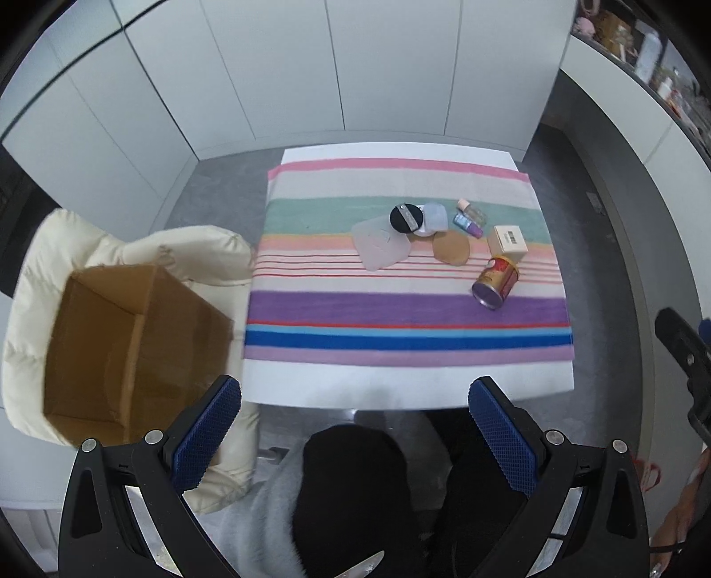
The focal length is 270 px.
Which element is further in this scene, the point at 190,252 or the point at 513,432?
the point at 190,252

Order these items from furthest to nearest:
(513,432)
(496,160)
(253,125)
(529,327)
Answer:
(253,125) > (496,160) > (529,327) > (513,432)

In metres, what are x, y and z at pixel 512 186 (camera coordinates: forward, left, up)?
(0.479, -0.340, 0.245)

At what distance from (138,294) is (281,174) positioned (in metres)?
0.372

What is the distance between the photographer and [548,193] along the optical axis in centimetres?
101.6

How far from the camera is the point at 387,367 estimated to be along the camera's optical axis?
379mm

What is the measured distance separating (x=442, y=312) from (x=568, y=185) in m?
1.352

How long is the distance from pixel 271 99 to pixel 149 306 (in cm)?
114.9

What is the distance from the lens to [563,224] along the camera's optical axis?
95.1 cm

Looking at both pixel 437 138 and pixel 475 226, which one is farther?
pixel 437 138

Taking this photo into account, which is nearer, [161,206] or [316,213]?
[316,213]

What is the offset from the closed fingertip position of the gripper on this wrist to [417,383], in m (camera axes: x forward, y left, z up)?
(0.237, -0.090, -0.082)

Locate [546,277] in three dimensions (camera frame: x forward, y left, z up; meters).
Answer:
(0.404, -0.346, 0.043)

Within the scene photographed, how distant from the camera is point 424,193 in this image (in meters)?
0.480

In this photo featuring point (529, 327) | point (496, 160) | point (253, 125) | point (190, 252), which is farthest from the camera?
point (253, 125)

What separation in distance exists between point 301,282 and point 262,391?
0.181 m

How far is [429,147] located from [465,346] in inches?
17.20

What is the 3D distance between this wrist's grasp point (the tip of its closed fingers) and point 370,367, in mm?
258

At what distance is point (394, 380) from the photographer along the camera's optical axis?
37.2cm

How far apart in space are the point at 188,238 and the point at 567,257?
50.99 inches

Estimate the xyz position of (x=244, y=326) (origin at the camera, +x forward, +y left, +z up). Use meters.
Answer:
(0.468, 0.199, -0.047)

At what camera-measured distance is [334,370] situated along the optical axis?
383 millimetres

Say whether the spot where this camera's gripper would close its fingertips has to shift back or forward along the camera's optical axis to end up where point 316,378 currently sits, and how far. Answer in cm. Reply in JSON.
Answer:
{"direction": "forward", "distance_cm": 25.0}

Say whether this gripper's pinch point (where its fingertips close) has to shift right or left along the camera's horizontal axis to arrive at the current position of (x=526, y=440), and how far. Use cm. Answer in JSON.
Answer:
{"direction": "right", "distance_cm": 5.4}

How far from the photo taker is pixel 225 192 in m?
1.145

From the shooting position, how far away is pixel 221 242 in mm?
416

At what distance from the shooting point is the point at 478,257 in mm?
427
